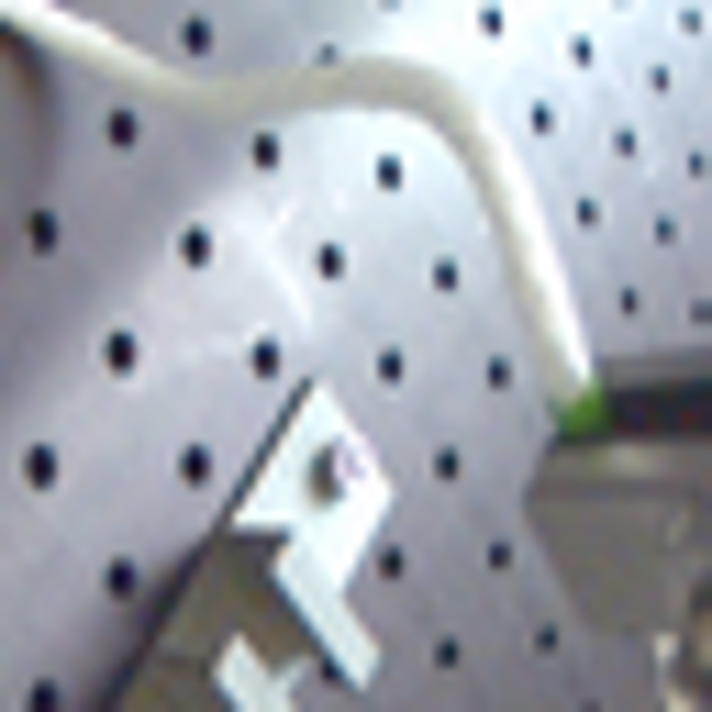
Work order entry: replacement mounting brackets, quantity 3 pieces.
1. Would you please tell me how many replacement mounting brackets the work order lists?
The work order lists 3 pieces.
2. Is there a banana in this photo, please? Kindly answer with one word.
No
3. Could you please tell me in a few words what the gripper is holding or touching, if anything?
Nothing that can be seen
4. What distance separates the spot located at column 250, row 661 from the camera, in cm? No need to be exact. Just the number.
21
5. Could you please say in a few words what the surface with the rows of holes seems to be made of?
Metal, by the look of it
